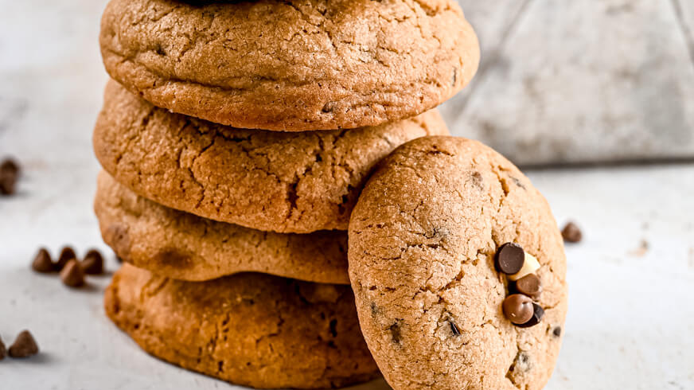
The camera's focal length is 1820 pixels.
Find the distance between the chocolate chip cookie located at column 294, row 52 and the camera. Give it in mm. Number only.

355

